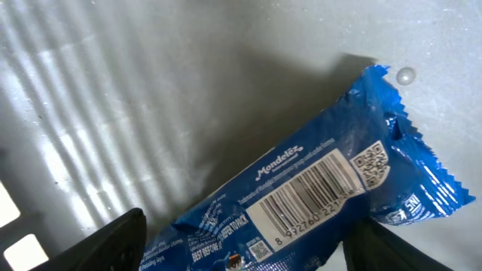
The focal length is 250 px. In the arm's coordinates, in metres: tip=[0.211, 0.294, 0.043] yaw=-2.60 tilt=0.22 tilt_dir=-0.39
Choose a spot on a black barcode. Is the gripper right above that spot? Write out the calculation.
Black barcode: at (306, 200)
Spot straight below the gripper: (239, 222)
Error right in the picture ≈ 0.023 m
Error up in the picture ≈ 0.015 m
Picture right, in the arm's axes = (cos(yaw), sin(yaw)) = (cos(-2.60), sin(-2.60)) = (-0.857, -0.516)
Picture up, in the arm's axes = (-sin(yaw), cos(yaw)) = (0.516, -0.857)
Move = error right * picture right + error up * picture up = 0.023 * (-0.857, -0.516) + 0.015 * (0.516, -0.857) = (-0.012, -0.025) m
Goal = tip + move = (0.211, 0.294) + (-0.012, -0.025) = (0.199, 0.269) m
Length of the move = sqrt((-0.012)^2 + (-0.025)^2) = 0.028 m
Lined up (within 0.02 m)? 0.028 >= 0.02, so no
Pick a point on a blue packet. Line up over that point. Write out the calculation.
Blue packet: at (355, 168)
Spot straight below the gripper: (239, 222)
Error right in the picture ≈ 0.038 m
Error up in the picture ≈ 0.028 m
Picture right, in the arm's axes = (cos(yaw), sin(yaw)) = (cos(-2.60), sin(-2.60)) = (-0.857, -0.516)
Picture up, in the arm's axes = (-sin(yaw), cos(yaw)) = (0.516, -0.857)
Move = error right * picture right + error up * picture up = 0.038 * (-0.857, -0.516) + 0.028 * (0.516, -0.857) = (-0.018, -0.044) m
Goal = tip + move = (0.211, 0.294) + (-0.018, -0.044) = (0.193, 0.250) m
Length of the move = sqrt((-0.018)^2 + (-0.044)^2) = 0.048 m
Already lined up (within 0.02 m)? 0.048 >= 0.02, so no
